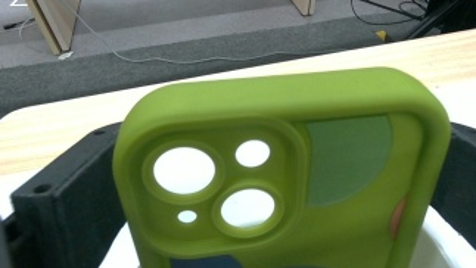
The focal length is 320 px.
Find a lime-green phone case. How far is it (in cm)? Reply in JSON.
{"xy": [277, 168], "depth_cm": 6.8}
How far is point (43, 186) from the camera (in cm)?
6.2
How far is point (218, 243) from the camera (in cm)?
7.4
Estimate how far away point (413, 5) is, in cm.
171.0
